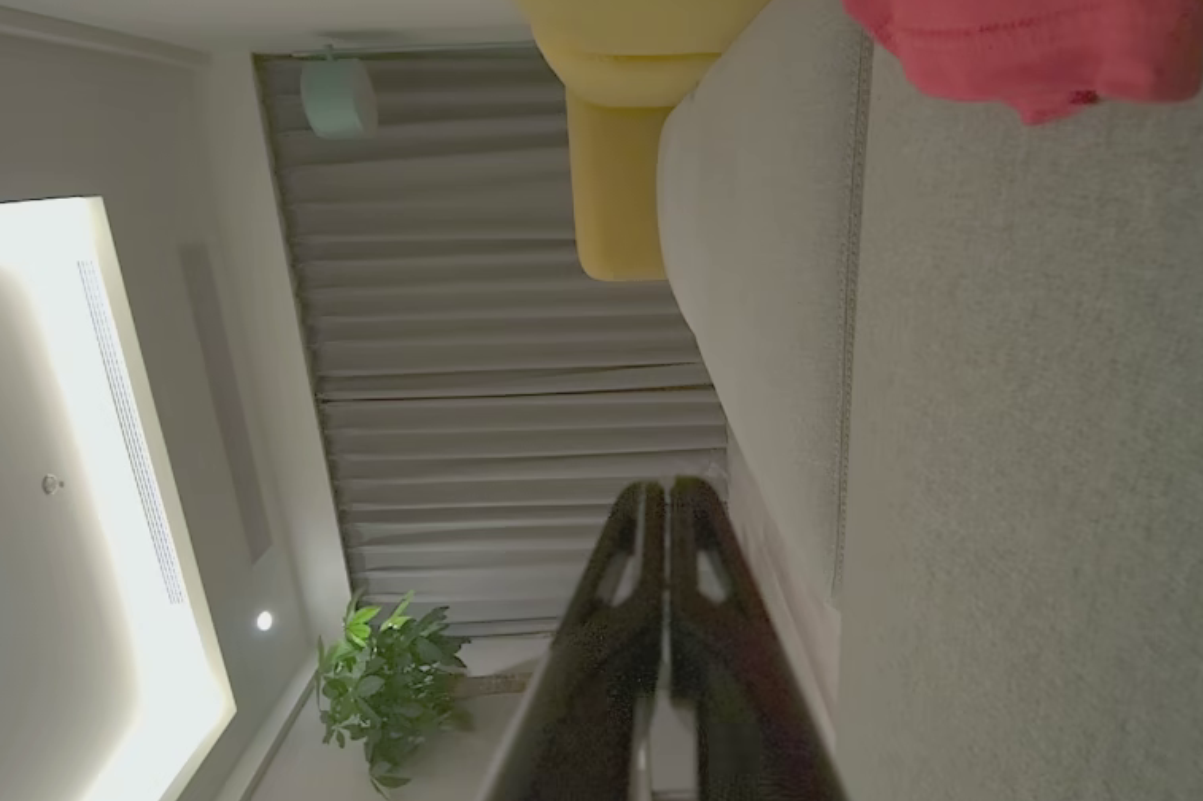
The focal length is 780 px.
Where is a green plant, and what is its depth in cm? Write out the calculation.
Location: (393, 668)
Endpoints: (329, 743), (446, 633)
Size in the image = √((446 − 329)² + (743 − 633)²) = 161 px
Actual size ≈ 66.8 cm
Distance from the camera = focal length × actual size ÷ size in the image = 780 × 66.8 ÷ 161 = 323.6 cm
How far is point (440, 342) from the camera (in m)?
3.73
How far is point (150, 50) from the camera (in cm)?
283.2
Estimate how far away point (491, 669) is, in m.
3.86
